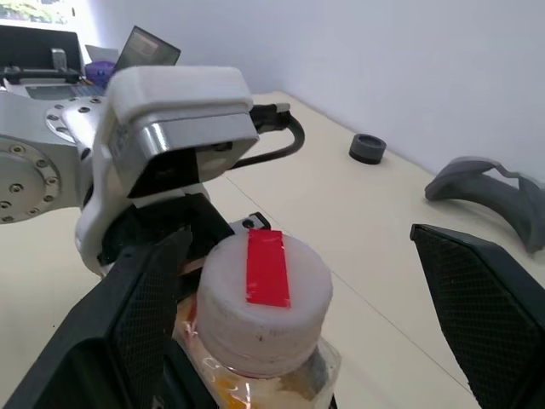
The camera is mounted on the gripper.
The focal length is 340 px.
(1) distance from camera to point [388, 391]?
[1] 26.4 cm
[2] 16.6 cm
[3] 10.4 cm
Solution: [1]
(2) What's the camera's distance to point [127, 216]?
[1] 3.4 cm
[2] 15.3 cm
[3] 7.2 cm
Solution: [2]
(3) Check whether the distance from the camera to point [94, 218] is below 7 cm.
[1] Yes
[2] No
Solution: [2]
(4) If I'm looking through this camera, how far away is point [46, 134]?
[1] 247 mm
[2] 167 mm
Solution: [2]
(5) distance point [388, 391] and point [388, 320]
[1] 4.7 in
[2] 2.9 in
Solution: [2]
